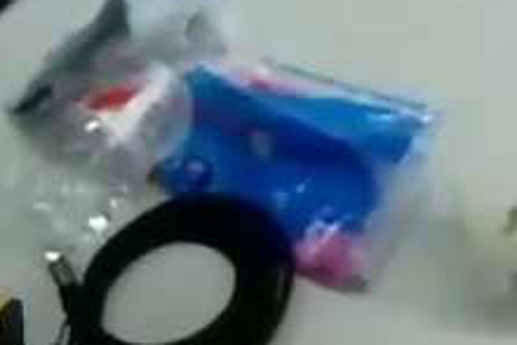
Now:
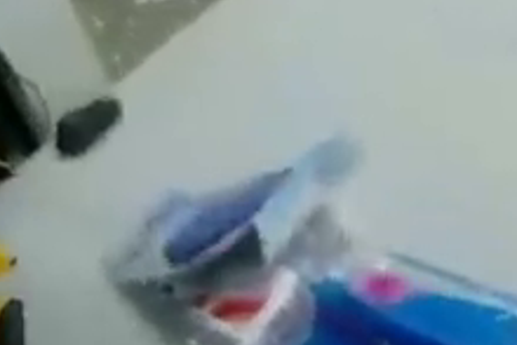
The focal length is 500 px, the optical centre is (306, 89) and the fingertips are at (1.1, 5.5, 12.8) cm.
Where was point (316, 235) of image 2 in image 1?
[192, 40]
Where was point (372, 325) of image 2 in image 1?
[247, 116]
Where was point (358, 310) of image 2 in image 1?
[233, 102]
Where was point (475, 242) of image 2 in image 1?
[358, 53]
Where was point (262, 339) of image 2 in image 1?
[136, 132]
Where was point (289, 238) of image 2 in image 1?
[163, 36]
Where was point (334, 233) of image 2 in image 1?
[211, 38]
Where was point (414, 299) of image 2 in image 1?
[291, 95]
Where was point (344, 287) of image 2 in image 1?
[218, 79]
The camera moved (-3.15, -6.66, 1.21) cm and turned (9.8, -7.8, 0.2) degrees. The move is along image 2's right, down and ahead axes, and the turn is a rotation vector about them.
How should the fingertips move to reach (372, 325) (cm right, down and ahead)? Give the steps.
In image 1: (247, 116)
Lens distortion: too large to triangulate
Depth by eye ≈ 23.5 cm
Right of the camera ≈ 3.4 cm
Down from the camera ≈ 12.1 cm
From the fingertips = (right, down, depth) − fingertips = (3.4, 12.1, 23.5) − (1.1, 5.5, 12.8) = (2.3, 6.6, 10.7) cm
Between the fingers? no
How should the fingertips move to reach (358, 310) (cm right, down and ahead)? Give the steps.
In image 1: (233, 102)
Lens distortion: too large to triangulate
Depth by eye ≈ 23.9 cm
Right of the camera ≈ 2.7 cm
Down from the camera ≈ 11.5 cm
From the fingertips = (right, down, depth) − fingertips = (2.7, 11.5, 23.9) − (1.1, 5.5, 12.8) = (1.6, 6.0, 11.1) cm
Between the fingers? no
